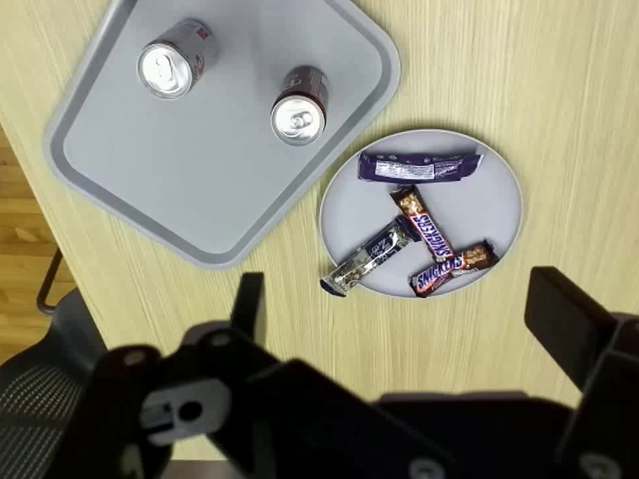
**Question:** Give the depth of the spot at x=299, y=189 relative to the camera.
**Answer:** 63.2 cm

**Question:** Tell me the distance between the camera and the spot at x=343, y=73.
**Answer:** 56.0 cm

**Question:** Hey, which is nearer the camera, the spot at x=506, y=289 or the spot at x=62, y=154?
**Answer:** the spot at x=62, y=154

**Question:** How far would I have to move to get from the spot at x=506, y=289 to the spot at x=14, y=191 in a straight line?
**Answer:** 158.6 cm

